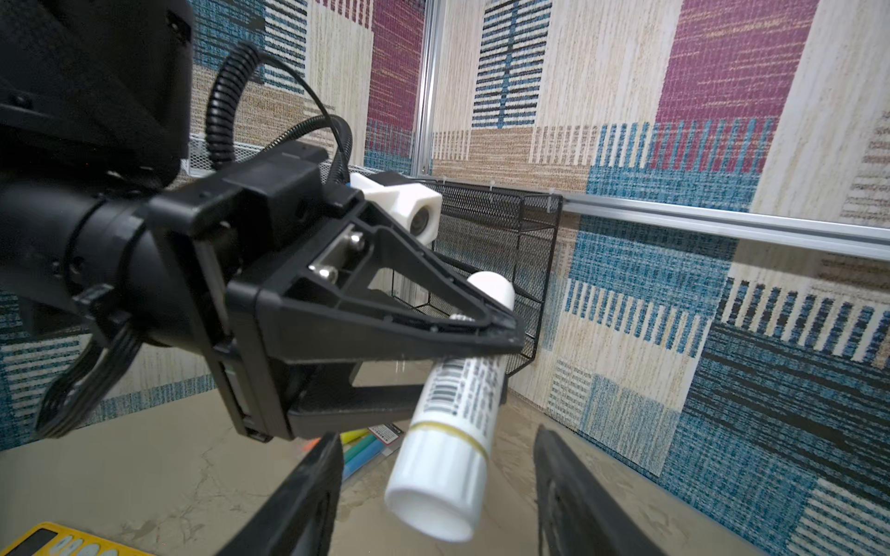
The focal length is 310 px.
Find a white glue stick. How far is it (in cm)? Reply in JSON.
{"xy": [437, 479], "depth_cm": 7.5}
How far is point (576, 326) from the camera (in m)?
0.585
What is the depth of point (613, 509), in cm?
6.4
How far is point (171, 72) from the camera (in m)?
0.120
